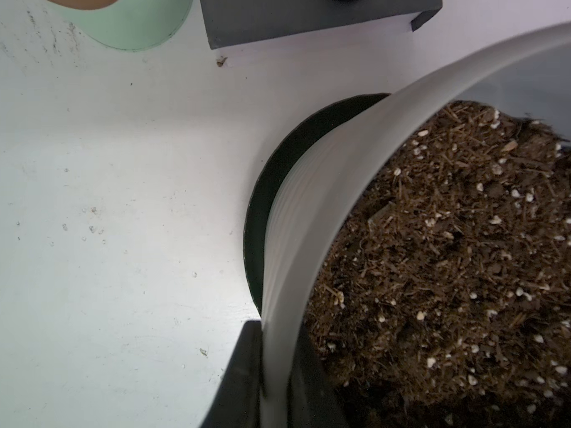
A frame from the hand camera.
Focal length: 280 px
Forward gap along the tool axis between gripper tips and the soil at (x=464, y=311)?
3.8 centimetres
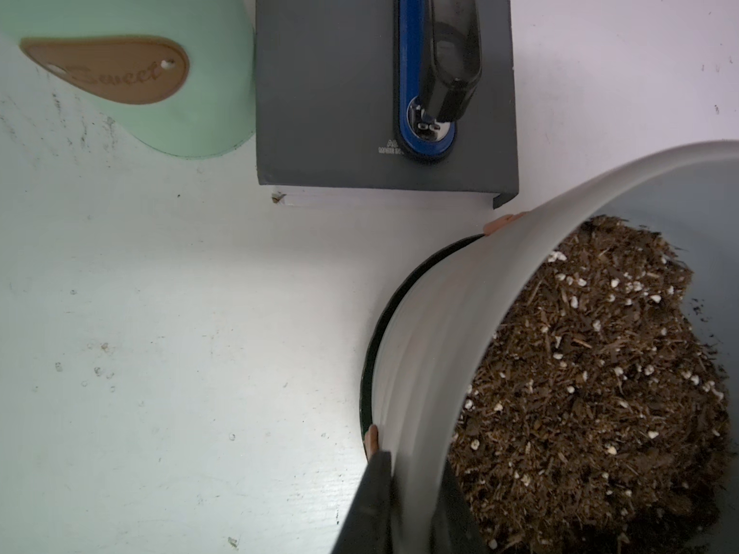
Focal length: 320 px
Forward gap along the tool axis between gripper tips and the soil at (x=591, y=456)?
3.8 centimetres
